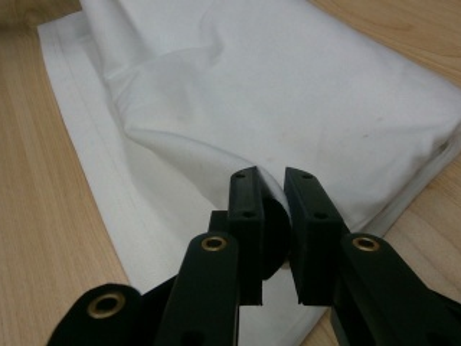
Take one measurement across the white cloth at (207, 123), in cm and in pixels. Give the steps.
Actual size ≈ 21.7 cm
Endpoints: (79, 154), (426, 71)
Size in the image = √((426 − 79)² + (154 − 71)²) = 357 px
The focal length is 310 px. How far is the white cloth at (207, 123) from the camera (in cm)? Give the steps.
Depth = focal length × actual size / size in the image = 310 × 21.7 / 357 = 18.8 cm
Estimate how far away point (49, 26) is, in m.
0.324
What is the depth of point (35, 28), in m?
0.330
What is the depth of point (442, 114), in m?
0.138
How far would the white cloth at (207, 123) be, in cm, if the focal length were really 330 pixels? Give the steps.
Depth = focal length × actual size / size in the image = 330 × 21.7 / 357 = 20.1 cm
